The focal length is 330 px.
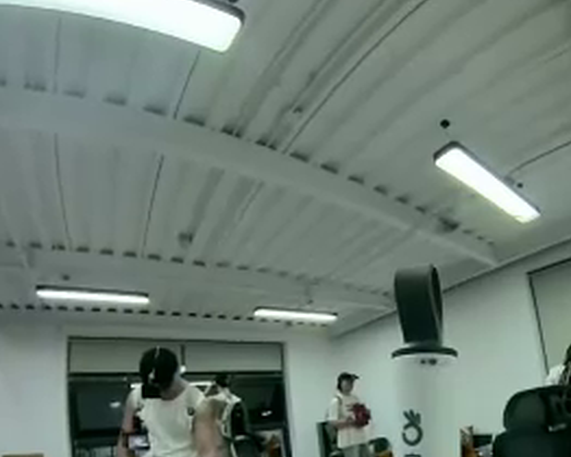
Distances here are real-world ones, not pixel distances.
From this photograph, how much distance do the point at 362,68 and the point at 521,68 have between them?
86.0 cm

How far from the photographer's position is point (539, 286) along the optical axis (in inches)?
113.40

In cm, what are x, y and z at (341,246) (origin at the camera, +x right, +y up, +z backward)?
(54.9, -17.5, -346.6)

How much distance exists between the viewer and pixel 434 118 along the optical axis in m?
2.017

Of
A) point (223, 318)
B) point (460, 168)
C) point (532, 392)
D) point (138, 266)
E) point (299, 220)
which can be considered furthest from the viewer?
point (223, 318)

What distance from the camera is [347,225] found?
10.266 feet

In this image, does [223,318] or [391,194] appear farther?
[223,318]

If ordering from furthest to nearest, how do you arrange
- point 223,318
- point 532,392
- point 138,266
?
point 223,318
point 138,266
point 532,392

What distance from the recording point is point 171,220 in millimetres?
3073

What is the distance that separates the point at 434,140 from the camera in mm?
2168

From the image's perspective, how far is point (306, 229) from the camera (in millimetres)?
3200

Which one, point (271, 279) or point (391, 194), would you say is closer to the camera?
point (391, 194)

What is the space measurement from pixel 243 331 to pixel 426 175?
3961 millimetres

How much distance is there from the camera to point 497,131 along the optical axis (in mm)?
1993

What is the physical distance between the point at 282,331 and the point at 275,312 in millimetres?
1596

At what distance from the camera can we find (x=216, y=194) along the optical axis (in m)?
2.793

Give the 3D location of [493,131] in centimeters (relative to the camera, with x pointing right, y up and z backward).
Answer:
(127.7, 74.5, -199.9)

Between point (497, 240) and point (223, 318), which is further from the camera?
point (223, 318)

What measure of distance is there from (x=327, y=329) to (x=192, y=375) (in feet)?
7.769

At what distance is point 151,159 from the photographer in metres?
2.464

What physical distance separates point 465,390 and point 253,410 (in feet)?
11.047

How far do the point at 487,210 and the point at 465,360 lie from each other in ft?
6.439

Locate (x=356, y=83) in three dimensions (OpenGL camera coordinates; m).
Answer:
(0.335, 0.812, -1.903)
